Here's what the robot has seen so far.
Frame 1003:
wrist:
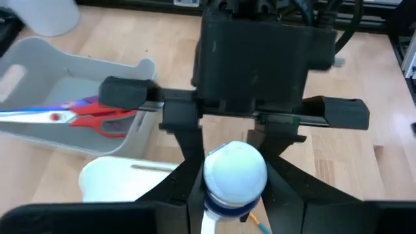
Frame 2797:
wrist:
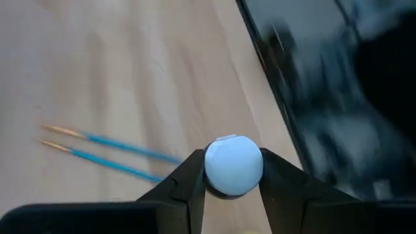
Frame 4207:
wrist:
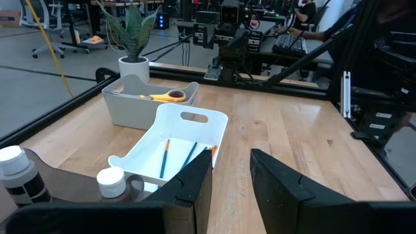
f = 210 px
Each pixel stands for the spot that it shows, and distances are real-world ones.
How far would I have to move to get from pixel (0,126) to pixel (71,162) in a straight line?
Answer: About 216 cm
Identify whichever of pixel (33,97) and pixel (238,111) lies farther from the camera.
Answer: Pixel (33,97)
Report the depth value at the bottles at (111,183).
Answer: About 22 cm
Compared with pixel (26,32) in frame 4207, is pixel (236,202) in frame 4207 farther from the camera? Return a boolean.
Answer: False
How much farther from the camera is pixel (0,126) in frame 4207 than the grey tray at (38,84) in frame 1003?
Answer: 154 cm
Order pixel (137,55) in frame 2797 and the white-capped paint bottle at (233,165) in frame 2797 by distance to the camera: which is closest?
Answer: The white-capped paint bottle at (233,165) in frame 2797
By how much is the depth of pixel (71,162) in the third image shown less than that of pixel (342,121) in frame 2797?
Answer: 17 cm
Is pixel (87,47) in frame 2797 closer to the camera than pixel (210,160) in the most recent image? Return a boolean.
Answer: False
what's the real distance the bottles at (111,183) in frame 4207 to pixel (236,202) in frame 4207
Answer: About 19 cm
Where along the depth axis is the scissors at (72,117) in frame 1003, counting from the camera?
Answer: About 26 cm
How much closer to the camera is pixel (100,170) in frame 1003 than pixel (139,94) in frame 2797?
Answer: 5 cm
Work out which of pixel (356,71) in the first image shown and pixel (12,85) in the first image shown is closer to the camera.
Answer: Pixel (12,85) in the first image shown
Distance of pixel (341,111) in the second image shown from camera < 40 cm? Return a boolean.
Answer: False
